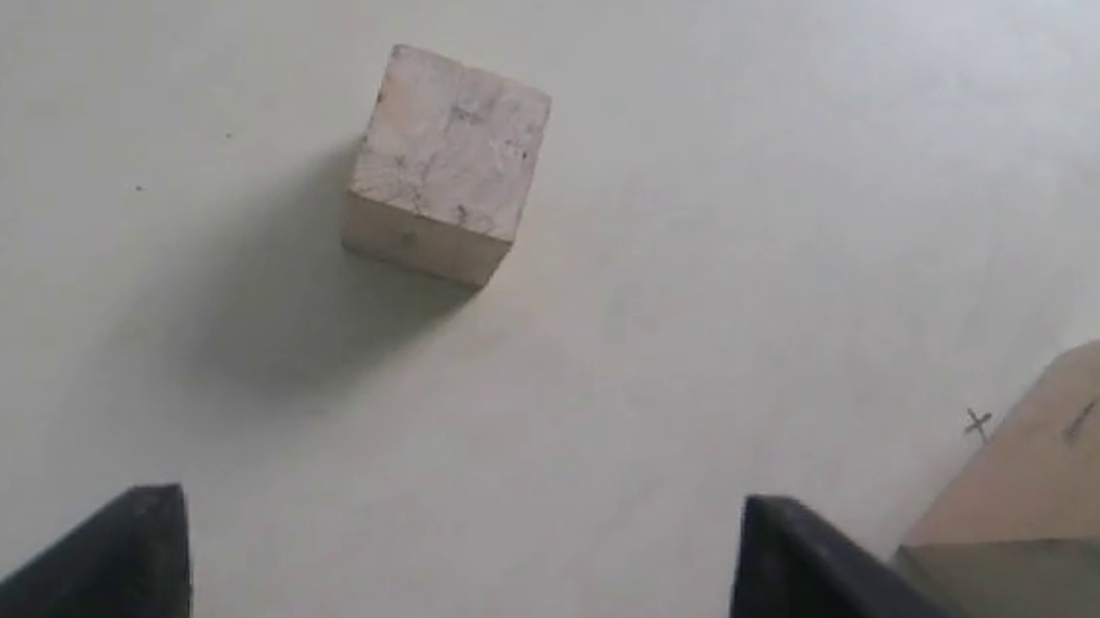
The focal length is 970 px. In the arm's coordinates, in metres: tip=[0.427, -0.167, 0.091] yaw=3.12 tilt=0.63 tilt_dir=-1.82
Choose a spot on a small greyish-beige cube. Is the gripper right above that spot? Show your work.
Small greyish-beige cube: pixel (443, 170)
Going straight down, the gripper lands at: (391, 557)
Error right in the image ≈ 0.006 m
Error up in the image ≈ 0.083 m
Image right, in the arm's axes = (cos(yaw), sin(yaw)) = (cos(3.12), sin(3.12)) = (-1.000, 0.022)
Image up, in the arm's axes = (-sin(yaw), cos(yaw)) = (-0.022, -1.000)
Move = error right · image right + error up · image up = 0.006 · (-1.000, 0.022) + 0.083 · (-0.022, -1.000) = (-0.008, -0.083) m
New position = tip + move = (0.427, -0.167) + (-0.008, -0.083) = (0.419, -0.250) m
Length of the move = √((-0.008)² + (-0.083)²) = 0.083 m
Lined up (within 0.02 m)? 0.083 ≥ 0.02, so no
